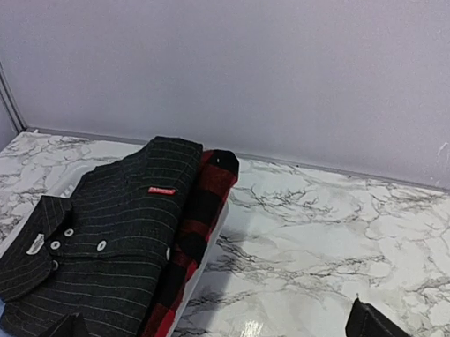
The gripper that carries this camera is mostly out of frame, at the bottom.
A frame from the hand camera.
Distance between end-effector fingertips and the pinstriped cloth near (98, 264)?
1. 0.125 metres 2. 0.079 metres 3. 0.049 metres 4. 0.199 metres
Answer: 4. 0.199 metres
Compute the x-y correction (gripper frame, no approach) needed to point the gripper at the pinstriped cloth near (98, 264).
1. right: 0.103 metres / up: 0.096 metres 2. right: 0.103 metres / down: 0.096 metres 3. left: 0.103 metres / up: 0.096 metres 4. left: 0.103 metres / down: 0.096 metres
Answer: 4. left: 0.103 metres / down: 0.096 metres
